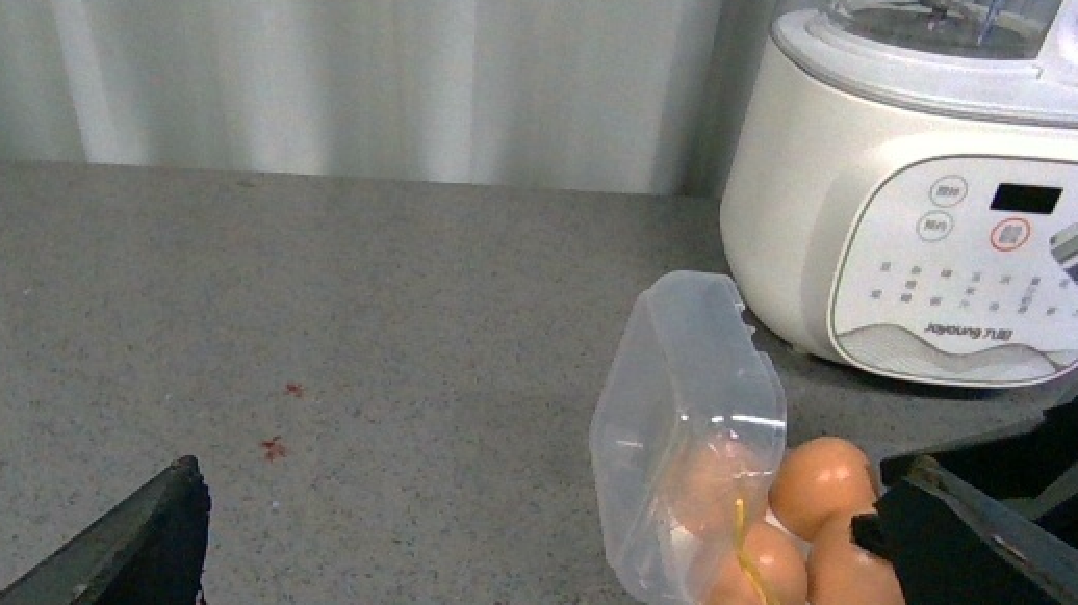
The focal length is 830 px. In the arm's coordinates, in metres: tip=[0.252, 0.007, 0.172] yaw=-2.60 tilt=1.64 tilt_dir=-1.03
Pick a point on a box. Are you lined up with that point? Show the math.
Box: at (702, 429)
Where the gripper would land, going straight down: below the image
Error right in the image ≈ 0.065 m
Error up in the image ≈ 0.132 m
Image right, in the arm's axes = (cos(yaw), sin(yaw)) = (cos(-2.60), sin(-2.60)) = (-0.857, -0.516)
Image up, in the arm's axes = (-sin(yaw), cos(yaw)) = (0.516, -0.857)
Move = error right · image right + error up · image up = 0.065 · (-0.857, -0.516) + 0.132 · (0.516, -0.857) = (0.012, -0.147) m
New position = tip + move = (0.252, 0.007) + (0.012, -0.147) = (0.264, -0.140) m
Length of the move = √(0.012² + (-0.147)²) = 0.147 m
Lined up (within 0.02 m)? 0.147 ≥ 0.02, so no
